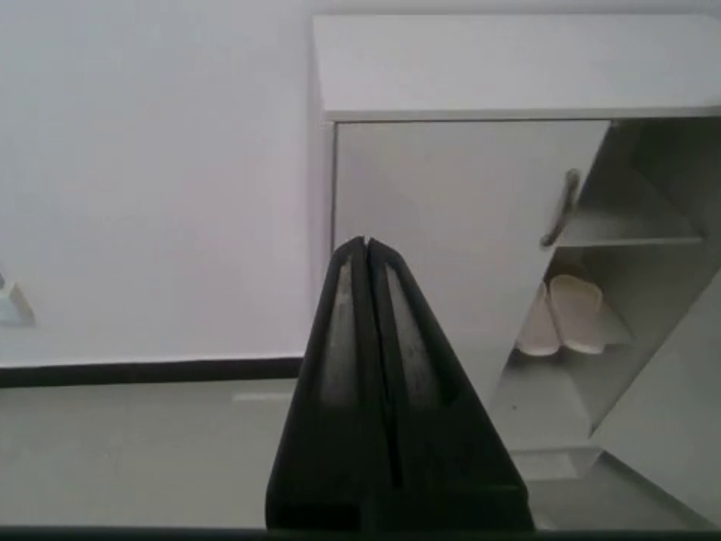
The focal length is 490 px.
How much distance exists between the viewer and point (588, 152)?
0.45 m

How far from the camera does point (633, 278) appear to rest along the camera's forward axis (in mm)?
778

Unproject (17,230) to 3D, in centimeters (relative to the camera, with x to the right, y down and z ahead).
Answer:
(-54.6, -6.4, 74.2)

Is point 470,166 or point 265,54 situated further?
point 265,54

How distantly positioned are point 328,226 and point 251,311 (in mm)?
514

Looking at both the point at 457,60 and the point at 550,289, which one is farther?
the point at 550,289

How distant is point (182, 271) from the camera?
0.84 meters

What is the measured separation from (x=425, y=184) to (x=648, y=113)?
0.19 metres

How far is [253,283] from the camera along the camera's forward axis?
2.882ft

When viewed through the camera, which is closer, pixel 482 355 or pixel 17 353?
pixel 482 355

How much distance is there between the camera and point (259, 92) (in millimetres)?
647

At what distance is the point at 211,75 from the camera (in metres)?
0.63

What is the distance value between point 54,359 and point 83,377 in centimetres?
6.8

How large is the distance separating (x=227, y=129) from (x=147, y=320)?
0.44m

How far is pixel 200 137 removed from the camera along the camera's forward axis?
0.68 metres

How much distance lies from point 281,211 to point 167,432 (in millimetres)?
528

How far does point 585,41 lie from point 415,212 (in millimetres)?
281

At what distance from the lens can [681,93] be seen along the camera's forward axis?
0.45 metres

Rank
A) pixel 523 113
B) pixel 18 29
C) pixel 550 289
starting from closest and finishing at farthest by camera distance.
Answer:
pixel 523 113, pixel 18 29, pixel 550 289

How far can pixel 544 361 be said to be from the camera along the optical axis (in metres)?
0.98

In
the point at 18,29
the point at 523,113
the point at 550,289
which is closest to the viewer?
the point at 523,113

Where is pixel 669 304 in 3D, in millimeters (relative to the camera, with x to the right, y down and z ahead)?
(423, 47, 705)

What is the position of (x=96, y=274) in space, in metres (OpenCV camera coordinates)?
(-0.457, 0.006, 0.820)
